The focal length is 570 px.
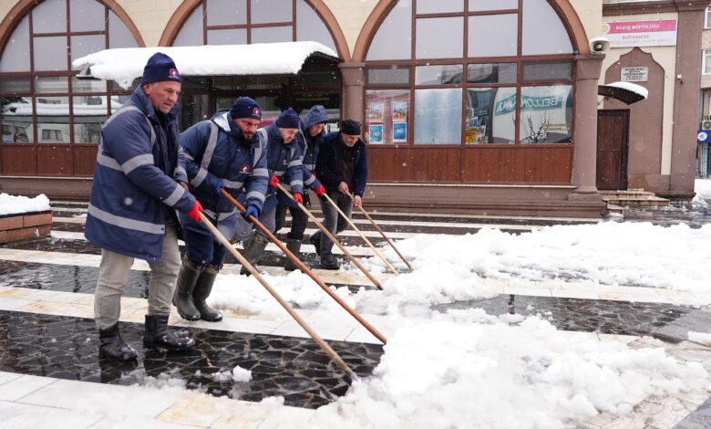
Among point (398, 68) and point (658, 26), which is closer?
point (398, 68)

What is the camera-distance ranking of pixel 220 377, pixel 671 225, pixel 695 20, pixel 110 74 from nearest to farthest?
pixel 220 377, pixel 671 225, pixel 110 74, pixel 695 20

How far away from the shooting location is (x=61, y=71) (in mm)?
15672

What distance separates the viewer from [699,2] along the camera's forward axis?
17328 mm

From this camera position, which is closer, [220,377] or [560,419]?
[560,419]

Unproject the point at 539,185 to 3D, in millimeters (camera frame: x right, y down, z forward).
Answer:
(4243, -663, 13125)

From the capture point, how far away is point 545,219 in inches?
472

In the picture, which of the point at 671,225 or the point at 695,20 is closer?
the point at 671,225

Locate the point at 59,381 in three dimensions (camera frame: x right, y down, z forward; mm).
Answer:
(-1725, 970, 3312)

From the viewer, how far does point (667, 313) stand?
16.0ft

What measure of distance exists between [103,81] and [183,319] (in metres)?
13.0

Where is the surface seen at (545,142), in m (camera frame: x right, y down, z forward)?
(4.39, -1.65, 13.13)

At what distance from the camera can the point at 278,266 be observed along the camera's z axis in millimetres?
6602

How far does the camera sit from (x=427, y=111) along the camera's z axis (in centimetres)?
1370

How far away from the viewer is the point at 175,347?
376 cm

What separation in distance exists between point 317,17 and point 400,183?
14.9ft

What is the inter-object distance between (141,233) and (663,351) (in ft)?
10.9

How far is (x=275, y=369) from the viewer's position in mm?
3547

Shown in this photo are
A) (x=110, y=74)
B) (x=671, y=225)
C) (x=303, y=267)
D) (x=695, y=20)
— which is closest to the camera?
(x=303, y=267)

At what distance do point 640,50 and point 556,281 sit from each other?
15508mm

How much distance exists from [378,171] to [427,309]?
30.9 ft

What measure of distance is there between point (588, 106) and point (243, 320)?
10.8 metres

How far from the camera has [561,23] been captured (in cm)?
1286
